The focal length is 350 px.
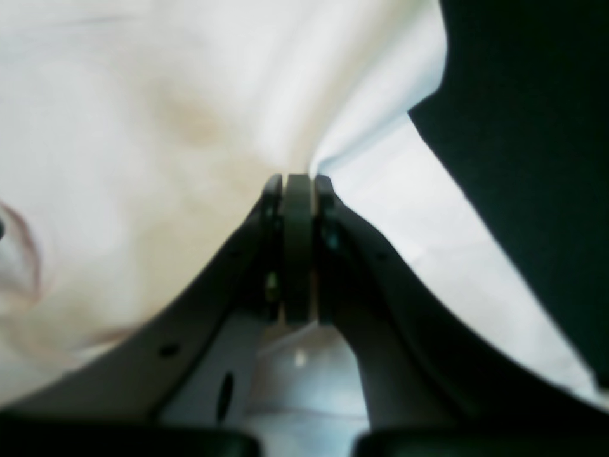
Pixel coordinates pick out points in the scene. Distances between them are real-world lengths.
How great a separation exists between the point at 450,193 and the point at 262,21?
104 millimetres

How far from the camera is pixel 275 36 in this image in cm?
13.5

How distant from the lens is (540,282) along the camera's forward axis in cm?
15.1

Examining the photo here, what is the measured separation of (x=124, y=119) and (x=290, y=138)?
0.070 metres

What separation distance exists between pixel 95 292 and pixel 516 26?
0.674 ft

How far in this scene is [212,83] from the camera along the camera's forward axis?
0.138 meters

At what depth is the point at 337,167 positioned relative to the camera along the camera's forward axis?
13.2 cm

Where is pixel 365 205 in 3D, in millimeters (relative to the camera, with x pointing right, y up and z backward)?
(24, 9, -136)

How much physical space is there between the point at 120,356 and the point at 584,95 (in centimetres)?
18.9

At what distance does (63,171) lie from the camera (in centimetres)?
14.3

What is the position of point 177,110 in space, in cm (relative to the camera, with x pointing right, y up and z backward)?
(-5.2, 4.8, -14.2)

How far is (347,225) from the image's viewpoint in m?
0.093

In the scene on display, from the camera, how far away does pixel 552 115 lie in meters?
0.145

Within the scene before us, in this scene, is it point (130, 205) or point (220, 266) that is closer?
point (220, 266)

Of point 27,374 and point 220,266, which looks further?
point 27,374

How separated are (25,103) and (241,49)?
9.1cm

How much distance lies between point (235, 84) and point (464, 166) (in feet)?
0.327

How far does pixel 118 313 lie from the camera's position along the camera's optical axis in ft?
0.462

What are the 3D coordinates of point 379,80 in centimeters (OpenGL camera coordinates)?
(2.8, 5.5, -12.8)

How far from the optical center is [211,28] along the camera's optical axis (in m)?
0.140
